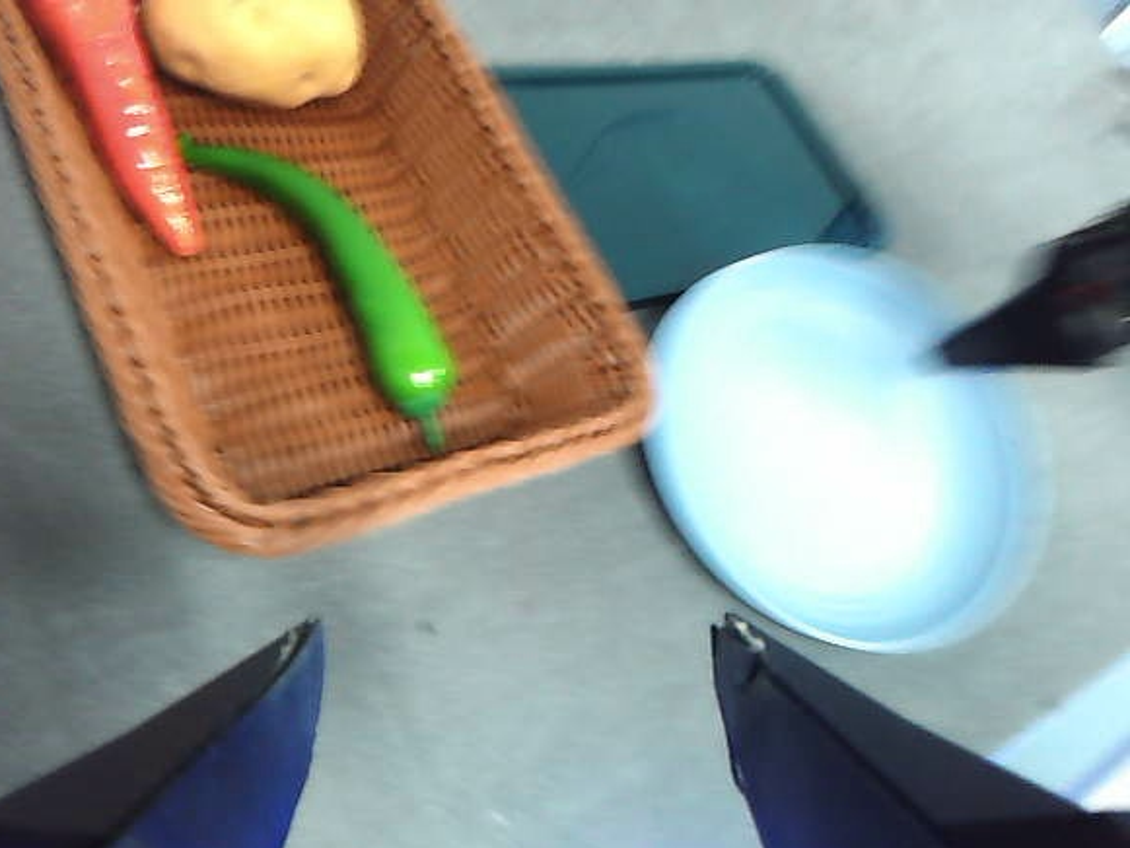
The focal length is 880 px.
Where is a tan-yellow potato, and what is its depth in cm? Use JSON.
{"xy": [257, 39], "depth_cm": 36.5}
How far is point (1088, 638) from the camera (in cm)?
47.0
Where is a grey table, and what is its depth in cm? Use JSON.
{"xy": [471, 664], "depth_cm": 33.9}
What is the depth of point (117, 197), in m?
0.34
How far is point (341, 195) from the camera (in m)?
0.41
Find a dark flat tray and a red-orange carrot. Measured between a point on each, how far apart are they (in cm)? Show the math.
Dark flat tray: pixel (683, 164), depth ≈ 51.8 cm
Red-orange carrot: pixel (121, 107), depth ≈ 33.0 cm
Gap in the image plane ≈ 24.7 cm
Depth gap = 51.8 − 33.0 = 18.8 cm
Distance = √(gap in the image plane² + depth gap²) = √(24.7² + 18.8²) = 31.0 cm
